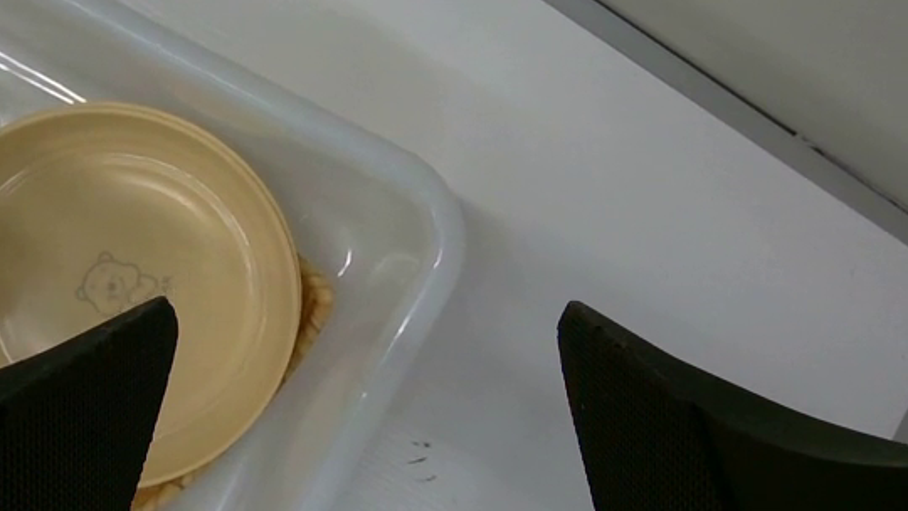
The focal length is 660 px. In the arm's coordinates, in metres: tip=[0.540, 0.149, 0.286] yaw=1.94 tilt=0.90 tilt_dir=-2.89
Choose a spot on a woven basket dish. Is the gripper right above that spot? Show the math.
Woven basket dish: pixel (313, 313)
Spot straight below the gripper: (325, 269)
Offset right in the picture: about -0.007 m
Offset up in the picture: about -0.022 m
Picture right, in the arm's axes = (cos(yaw), sin(yaw)) = (cos(1.94), sin(1.94)) = (-0.361, 0.933)
Picture up, in the arm's axes = (-sin(yaw), cos(yaw)) = (-0.933, -0.361)
Move = offset right * picture right + offset up * picture up = -0.007 * (-0.361, 0.933) + (-0.022) * (-0.933, -0.361) = (0.023, 0.001) m
Target = tip + move = (0.540, 0.149) + (0.023, 0.001) = (0.563, 0.150) m
Length of the move = sqrt(0.023^2 + 0.001^2) = 0.023 m
Lined up (within 0.02 m)? 0.023 >= 0.02, so no
